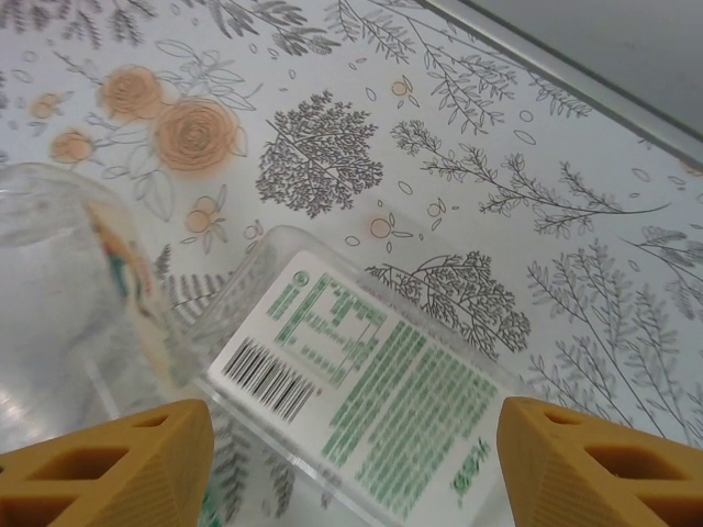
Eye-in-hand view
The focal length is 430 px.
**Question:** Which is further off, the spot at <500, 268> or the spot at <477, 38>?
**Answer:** The spot at <477, 38>

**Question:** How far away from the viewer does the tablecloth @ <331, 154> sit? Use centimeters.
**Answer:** 20.2 cm

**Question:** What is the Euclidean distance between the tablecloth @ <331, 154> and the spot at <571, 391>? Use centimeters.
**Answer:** 14.6 cm

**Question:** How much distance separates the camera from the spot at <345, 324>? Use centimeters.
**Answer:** 14.2 cm

